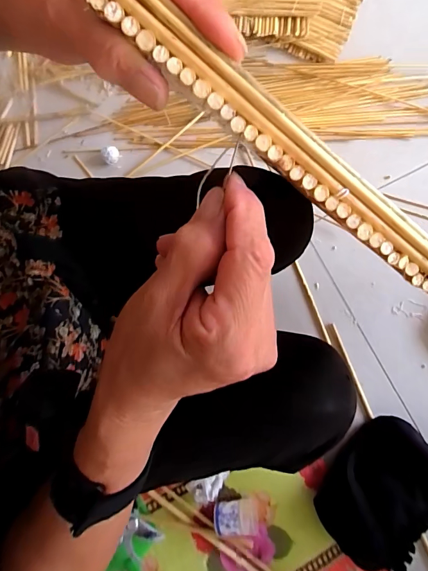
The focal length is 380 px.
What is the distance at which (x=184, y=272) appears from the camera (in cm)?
17.5

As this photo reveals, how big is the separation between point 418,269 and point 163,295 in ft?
0.426

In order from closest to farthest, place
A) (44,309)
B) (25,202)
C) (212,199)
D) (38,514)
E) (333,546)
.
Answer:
(212,199) < (38,514) < (44,309) < (25,202) < (333,546)

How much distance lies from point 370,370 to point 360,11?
78.1 cm

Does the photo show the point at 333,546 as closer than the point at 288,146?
No

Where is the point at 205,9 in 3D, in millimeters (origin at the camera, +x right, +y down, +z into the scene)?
(-3, -114, 148)

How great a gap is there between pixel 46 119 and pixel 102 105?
0.123 m

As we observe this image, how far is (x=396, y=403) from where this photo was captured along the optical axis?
0.728 meters

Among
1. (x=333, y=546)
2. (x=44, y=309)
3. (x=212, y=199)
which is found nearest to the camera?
(x=212, y=199)

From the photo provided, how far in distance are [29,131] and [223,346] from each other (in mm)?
854

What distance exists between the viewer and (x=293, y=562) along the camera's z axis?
0.741 meters

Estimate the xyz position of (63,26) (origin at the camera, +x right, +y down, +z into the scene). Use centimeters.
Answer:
(-6.6, -11.5, 16.2)

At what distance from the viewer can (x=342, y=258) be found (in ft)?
2.590

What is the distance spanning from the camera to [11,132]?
815 millimetres

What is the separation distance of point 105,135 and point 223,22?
29.95 inches

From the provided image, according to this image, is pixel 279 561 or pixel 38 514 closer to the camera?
pixel 38 514

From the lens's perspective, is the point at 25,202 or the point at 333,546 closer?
the point at 25,202

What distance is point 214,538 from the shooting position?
2.465 ft

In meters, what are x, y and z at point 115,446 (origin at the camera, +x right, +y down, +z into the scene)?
(-0.053, 0.086, 0.224)

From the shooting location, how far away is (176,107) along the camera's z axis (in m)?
0.816

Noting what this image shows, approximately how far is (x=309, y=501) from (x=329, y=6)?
1024mm

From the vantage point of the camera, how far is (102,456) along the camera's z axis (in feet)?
0.744

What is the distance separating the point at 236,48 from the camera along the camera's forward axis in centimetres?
15.5
